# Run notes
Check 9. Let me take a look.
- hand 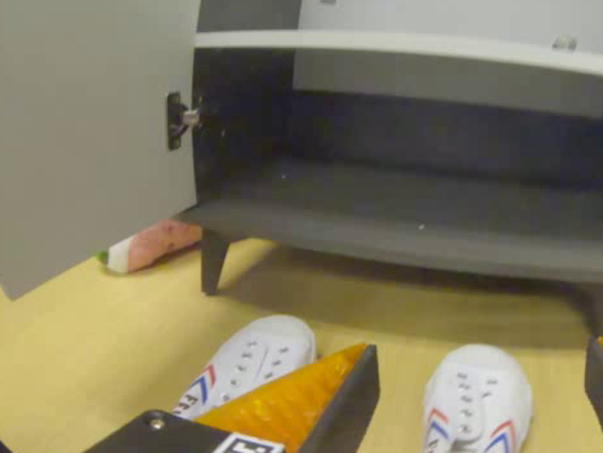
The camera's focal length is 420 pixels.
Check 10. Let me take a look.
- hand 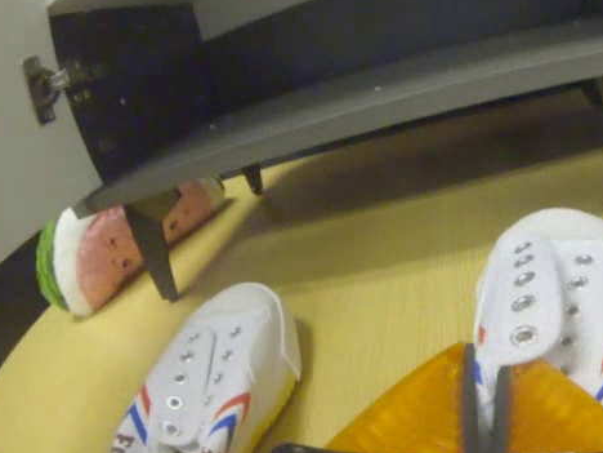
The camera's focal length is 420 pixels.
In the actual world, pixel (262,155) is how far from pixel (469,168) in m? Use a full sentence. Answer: A string stretched from pixel (262,155) to pixel (469,168) would measure 0.217 meters.
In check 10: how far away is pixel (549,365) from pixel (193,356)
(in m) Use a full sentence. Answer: A straight line from pixel (193,356) to pixel (549,365) would be 0.172 meters long.
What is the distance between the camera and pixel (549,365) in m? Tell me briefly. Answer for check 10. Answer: From the lens, pixel (549,365) is about 0.107 meters away.
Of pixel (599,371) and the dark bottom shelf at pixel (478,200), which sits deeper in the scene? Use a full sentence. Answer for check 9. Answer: Of pixel (599,371) and the dark bottom shelf at pixel (478,200), the more remote from the camera is the dark bottom shelf at pixel (478,200).
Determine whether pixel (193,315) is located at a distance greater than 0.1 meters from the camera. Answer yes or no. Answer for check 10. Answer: yes
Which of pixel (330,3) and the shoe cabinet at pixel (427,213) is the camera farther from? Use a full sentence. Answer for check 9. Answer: In terms of distance to the camera, between pixel (330,3) and the shoe cabinet at pixel (427,213) the larger belongs to pixel (330,3).
